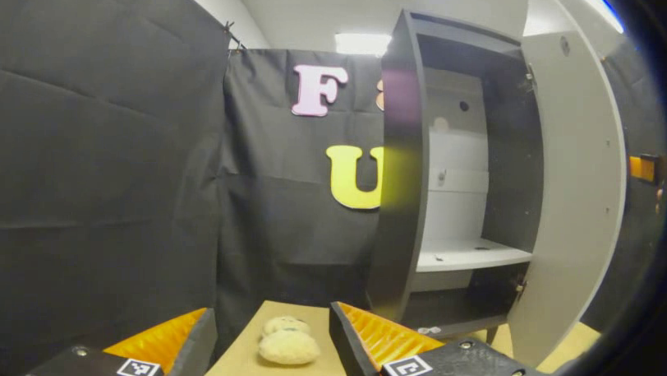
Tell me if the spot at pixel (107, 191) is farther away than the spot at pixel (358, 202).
No.
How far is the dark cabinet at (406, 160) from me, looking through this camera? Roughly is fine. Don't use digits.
Sixty centimetres.
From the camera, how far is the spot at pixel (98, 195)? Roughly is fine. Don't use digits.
Forty-eight centimetres.
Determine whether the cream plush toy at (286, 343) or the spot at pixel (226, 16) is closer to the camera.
The cream plush toy at (286, 343).
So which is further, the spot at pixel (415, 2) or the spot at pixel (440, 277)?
The spot at pixel (415, 2).
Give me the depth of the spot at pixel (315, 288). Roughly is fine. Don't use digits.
One hundred eight centimetres.
